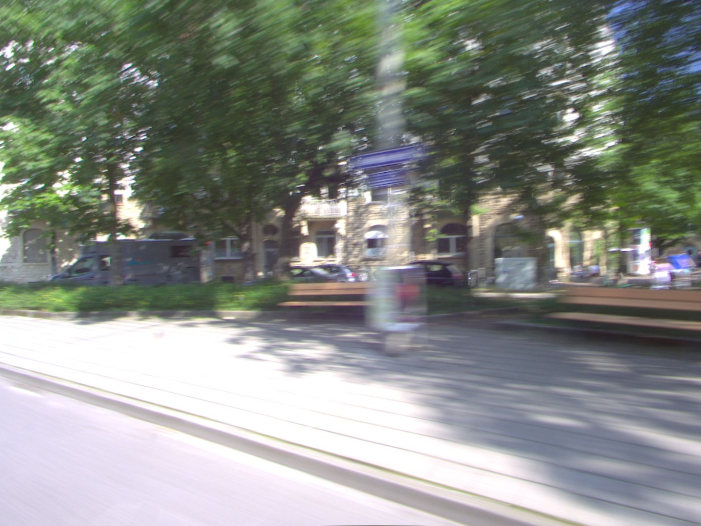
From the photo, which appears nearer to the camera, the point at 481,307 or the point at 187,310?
the point at 481,307

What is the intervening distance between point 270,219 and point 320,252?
13.1 ft

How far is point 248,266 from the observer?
2628 cm

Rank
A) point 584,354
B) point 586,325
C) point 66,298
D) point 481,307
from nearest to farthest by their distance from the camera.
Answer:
point 584,354 < point 586,325 < point 481,307 < point 66,298

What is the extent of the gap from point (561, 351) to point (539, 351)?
0.29m

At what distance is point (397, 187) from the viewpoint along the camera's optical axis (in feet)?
20.0

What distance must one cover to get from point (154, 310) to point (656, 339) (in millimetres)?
11004

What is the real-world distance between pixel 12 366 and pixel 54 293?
6.71 meters

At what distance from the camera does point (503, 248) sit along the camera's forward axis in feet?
100

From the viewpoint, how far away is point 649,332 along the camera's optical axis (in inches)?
246

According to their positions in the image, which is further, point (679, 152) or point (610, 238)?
point (610, 238)

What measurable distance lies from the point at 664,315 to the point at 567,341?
1.42 meters

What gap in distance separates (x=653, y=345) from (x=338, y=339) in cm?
482

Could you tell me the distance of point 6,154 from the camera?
41.5 ft

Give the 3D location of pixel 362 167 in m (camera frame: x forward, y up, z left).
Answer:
(6.35, 1.35, -0.18)

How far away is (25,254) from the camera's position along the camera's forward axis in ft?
89.1

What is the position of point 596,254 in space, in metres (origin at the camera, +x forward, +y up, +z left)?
(27.24, 0.57, -16.06)

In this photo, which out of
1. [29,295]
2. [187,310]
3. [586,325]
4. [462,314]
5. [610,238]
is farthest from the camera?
[610,238]

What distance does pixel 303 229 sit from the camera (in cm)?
2867

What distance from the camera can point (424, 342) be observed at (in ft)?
23.1

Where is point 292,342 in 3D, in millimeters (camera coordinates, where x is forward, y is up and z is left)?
(7488, -1329, 993)

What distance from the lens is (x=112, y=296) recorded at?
12289 mm

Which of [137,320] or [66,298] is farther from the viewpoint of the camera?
[66,298]
